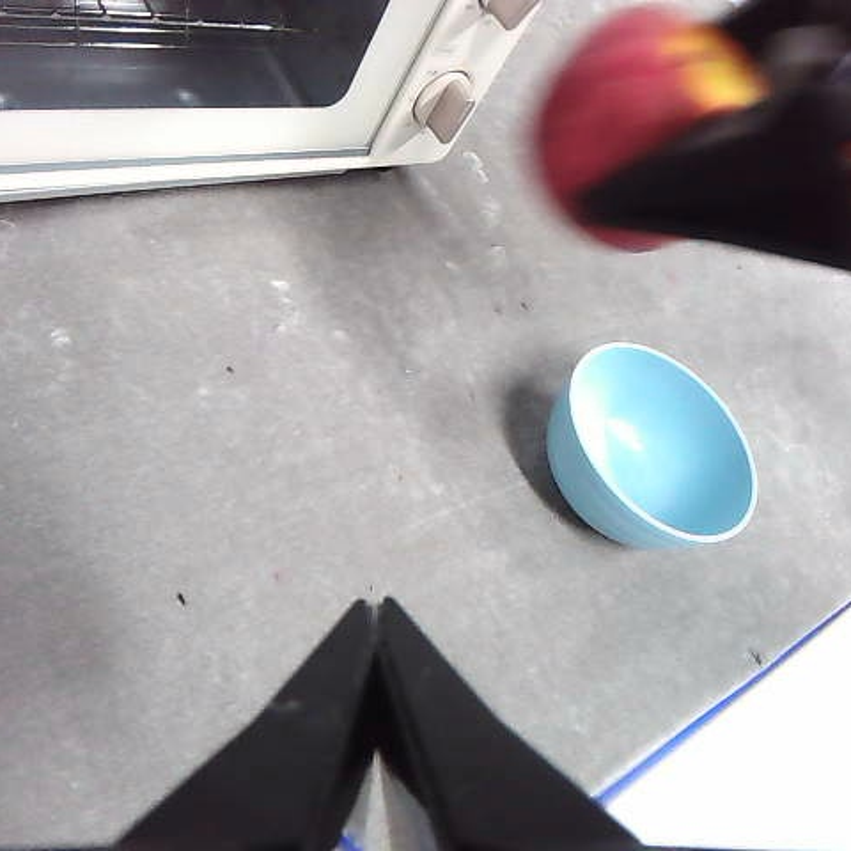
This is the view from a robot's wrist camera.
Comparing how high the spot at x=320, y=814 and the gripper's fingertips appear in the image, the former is lower.
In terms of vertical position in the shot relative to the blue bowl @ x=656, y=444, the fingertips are further down.
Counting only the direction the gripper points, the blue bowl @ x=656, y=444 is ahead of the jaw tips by 35.2 centimeters.
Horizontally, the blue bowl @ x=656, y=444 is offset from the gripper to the right.
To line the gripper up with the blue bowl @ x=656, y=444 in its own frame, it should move 16.9 centimeters to the right and 11.1 centimeters down.
